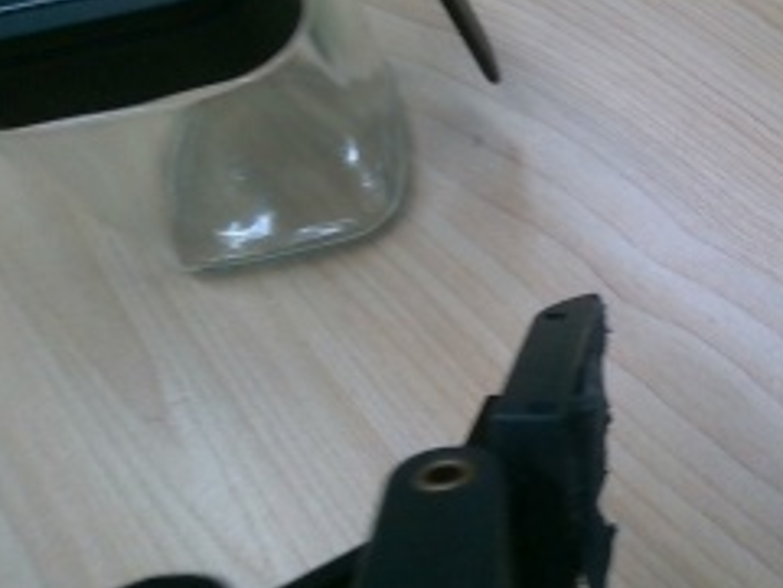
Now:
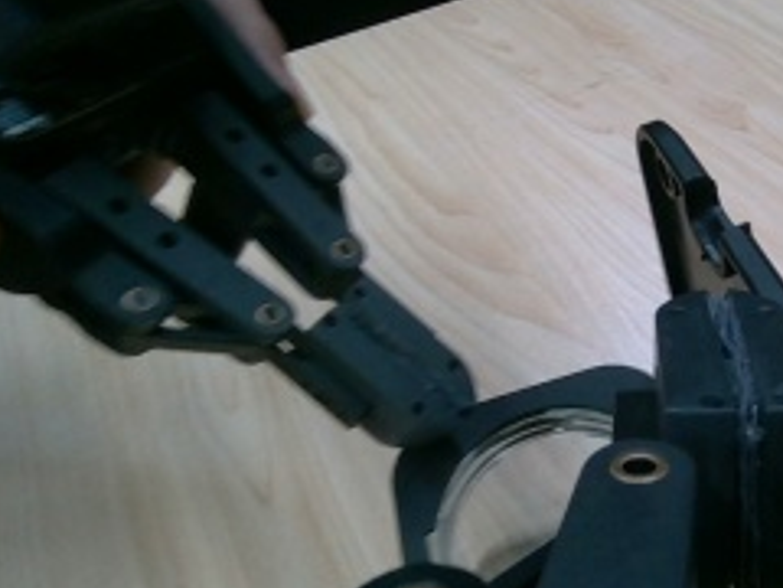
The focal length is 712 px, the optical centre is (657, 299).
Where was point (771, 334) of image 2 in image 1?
on the gripper
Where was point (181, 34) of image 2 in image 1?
out of view
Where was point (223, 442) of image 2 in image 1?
out of view
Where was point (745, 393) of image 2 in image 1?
on the gripper
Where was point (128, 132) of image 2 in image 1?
out of view
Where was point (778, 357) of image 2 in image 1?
on the gripper
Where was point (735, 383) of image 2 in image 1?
on the gripper
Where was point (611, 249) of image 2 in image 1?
out of view
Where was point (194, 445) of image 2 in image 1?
out of view
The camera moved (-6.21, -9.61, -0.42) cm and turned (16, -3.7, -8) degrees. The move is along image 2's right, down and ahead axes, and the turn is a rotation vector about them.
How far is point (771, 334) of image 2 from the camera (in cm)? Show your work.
Match in image 1: it moves with the camera, so can't triangulate
Depth by eye ≈ 9.5 cm
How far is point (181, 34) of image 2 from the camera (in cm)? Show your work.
Match in image 1: out of view, so can't triangulate
Depth by eye ≈ 14.9 cm
